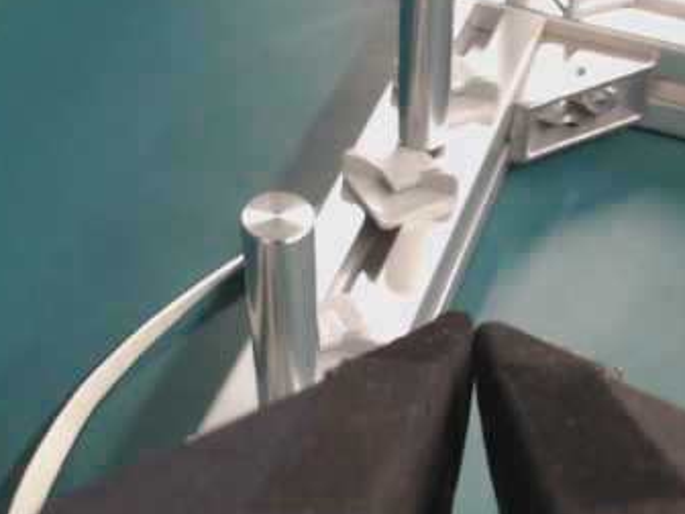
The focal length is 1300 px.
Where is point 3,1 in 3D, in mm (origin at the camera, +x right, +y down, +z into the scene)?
(-98, -74, 385)

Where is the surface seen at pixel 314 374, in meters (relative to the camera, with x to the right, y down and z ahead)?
(-0.005, 0.021, 0.238)

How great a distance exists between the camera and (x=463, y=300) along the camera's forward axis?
303 mm

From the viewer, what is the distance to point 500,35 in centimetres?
32.7

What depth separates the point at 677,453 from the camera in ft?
0.346

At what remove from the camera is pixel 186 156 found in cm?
33.9

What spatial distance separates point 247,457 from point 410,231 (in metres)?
0.171

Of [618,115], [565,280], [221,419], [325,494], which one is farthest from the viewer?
[618,115]

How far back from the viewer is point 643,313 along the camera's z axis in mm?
302

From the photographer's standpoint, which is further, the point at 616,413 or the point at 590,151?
the point at 590,151

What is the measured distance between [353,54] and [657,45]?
8.7 cm

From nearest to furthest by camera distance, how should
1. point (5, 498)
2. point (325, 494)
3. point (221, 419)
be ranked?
point (325, 494) → point (221, 419) → point (5, 498)

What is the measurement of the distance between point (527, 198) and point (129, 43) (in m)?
0.123

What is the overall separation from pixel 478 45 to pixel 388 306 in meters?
0.098

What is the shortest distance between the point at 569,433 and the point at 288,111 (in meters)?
0.247

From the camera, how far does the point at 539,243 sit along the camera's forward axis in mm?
317

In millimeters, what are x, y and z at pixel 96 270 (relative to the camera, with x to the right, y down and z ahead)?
(-58, 3, 311)

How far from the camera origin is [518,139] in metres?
0.324

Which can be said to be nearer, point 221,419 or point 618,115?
point 221,419

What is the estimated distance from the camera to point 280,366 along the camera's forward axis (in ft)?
0.755

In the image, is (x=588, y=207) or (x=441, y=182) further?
(x=588, y=207)

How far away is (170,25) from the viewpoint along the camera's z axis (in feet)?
1.237

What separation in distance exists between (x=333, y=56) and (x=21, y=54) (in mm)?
86
